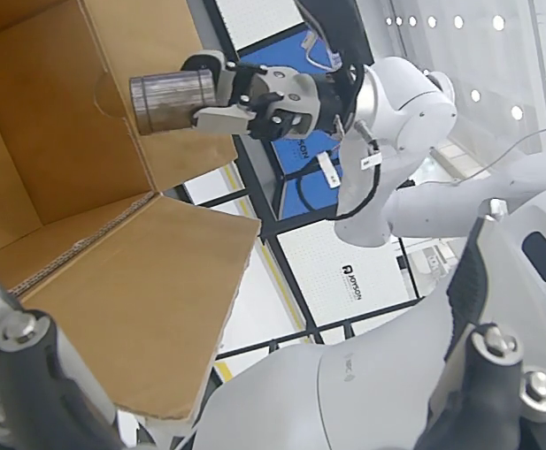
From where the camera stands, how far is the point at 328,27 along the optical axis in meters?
0.324

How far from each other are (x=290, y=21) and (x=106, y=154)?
2.879m

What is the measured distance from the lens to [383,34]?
6.255 meters

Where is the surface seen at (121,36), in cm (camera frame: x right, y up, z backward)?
(-16.9, 21.0, -45.7)

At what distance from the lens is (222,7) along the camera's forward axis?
9.697ft

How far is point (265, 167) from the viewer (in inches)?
47.44

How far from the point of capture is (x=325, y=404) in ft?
1.488

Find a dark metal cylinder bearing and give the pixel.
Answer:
(165,105)

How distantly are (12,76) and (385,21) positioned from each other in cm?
672.4

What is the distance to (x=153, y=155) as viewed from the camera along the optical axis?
1.580ft

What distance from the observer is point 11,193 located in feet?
1.530

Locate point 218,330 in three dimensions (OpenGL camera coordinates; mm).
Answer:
(-33, -64, -260)

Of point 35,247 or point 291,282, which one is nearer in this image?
point 35,247

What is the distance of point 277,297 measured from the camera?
3.666m

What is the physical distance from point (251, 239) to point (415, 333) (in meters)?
0.207

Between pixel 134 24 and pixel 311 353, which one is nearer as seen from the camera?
pixel 134 24

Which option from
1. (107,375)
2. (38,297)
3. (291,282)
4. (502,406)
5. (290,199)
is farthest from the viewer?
(291,282)

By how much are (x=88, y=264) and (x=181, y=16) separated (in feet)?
1.160
